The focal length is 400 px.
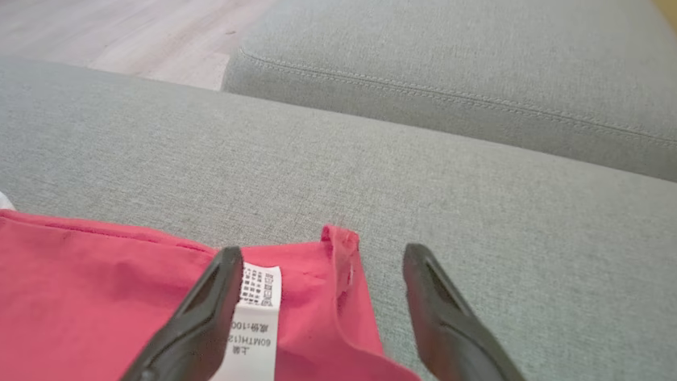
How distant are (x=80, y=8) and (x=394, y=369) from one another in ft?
5.810

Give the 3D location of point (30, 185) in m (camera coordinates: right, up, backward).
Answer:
(-0.173, 0.003, -0.210)

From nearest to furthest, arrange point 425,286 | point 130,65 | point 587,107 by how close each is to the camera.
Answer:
1. point 425,286
2. point 587,107
3. point 130,65

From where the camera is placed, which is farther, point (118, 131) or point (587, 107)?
point (587, 107)

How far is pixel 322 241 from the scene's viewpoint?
0.180 metres

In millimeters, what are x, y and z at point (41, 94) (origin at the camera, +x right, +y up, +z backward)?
(-232, 75, -299)

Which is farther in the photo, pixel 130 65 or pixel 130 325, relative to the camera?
pixel 130 65

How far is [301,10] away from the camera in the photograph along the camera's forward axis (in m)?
0.497

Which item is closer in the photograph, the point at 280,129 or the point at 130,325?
the point at 130,325

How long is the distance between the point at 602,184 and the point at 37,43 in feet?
5.070

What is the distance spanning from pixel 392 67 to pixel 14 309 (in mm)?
379

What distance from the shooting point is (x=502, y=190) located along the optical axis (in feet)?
0.791

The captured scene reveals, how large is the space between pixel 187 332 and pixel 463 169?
0.216m

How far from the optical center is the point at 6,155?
0.757 feet

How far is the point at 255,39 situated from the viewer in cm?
47.1

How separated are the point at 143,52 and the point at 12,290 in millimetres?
1226

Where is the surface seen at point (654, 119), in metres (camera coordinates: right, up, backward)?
(0.293, 0.066, -0.384)

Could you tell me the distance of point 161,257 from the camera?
157mm

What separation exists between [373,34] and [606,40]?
0.255 meters

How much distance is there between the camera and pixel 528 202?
23.3 cm

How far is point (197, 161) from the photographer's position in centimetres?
23.6

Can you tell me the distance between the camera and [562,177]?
0.263m

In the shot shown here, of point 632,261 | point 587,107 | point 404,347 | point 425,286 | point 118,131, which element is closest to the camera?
point 425,286
